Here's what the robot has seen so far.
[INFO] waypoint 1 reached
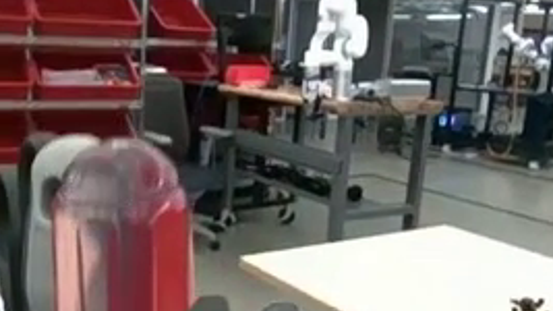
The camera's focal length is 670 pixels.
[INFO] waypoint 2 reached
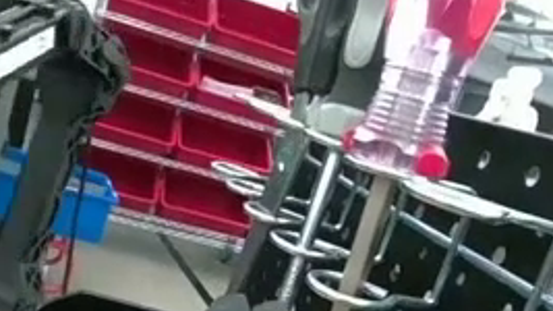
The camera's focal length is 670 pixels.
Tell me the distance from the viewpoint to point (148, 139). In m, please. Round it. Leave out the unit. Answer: 3.5
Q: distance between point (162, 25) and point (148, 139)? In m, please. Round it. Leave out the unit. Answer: 0.6
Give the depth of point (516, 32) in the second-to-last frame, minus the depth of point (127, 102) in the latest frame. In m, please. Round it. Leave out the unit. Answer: 2.5
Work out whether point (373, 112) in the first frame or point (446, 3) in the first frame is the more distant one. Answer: point (446, 3) in the first frame
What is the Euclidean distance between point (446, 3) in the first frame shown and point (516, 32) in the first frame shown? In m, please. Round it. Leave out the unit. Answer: 0.6
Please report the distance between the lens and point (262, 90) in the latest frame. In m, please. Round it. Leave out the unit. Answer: 3.7
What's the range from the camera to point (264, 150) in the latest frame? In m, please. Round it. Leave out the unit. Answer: 3.7
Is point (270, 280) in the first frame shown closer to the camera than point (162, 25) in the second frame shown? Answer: Yep.
